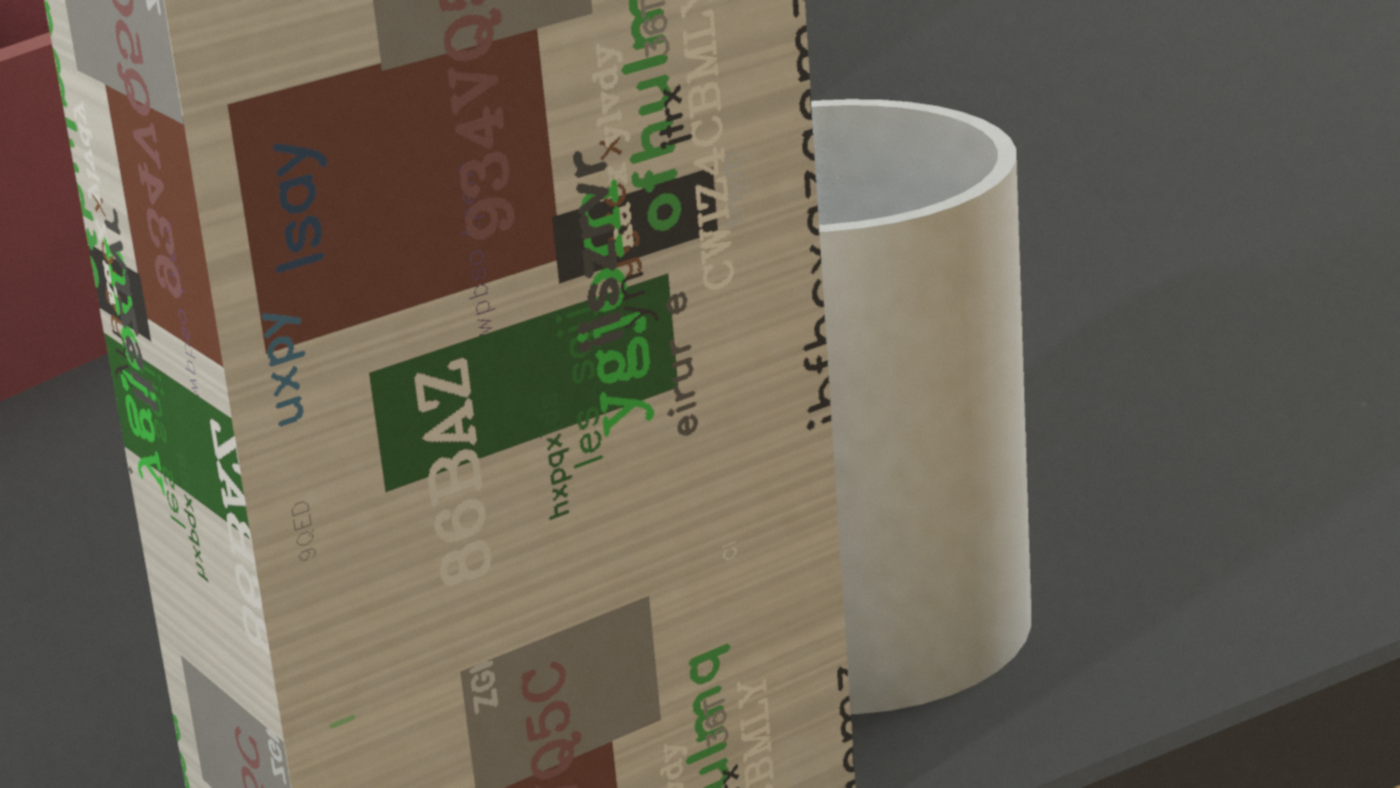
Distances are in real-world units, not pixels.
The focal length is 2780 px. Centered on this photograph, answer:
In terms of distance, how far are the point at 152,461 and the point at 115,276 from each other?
0.089 feet

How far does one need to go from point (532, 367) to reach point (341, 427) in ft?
0.10

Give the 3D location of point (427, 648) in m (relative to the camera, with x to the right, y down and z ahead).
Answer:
(-0.038, 0.035, 0.385)

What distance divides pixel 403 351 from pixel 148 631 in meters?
0.17

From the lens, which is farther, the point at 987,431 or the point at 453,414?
the point at 987,431

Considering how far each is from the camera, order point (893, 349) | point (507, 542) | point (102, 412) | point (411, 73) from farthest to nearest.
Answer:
point (102, 412) > point (893, 349) > point (507, 542) > point (411, 73)

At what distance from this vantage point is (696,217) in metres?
0.39

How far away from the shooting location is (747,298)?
39.9 cm

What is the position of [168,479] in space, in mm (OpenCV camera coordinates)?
(-73, 12, 382)

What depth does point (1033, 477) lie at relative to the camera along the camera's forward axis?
0.55 meters

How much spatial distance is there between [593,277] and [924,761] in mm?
120

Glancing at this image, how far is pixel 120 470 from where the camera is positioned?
587 mm

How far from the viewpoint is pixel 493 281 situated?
1.223 feet

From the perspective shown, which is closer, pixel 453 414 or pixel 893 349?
pixel 453 414

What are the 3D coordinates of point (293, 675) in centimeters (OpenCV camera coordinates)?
(-5.5, 3.8, 37.3)

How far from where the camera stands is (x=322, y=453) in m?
0.36

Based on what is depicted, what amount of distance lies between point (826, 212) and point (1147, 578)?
8.9 cm

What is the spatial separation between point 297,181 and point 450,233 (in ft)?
0.08

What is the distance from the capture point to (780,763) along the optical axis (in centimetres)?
43.1

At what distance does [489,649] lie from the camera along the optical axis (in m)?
0.39

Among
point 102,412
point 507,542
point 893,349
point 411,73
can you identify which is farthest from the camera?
point 102,412

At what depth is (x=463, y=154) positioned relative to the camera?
364 millimetres
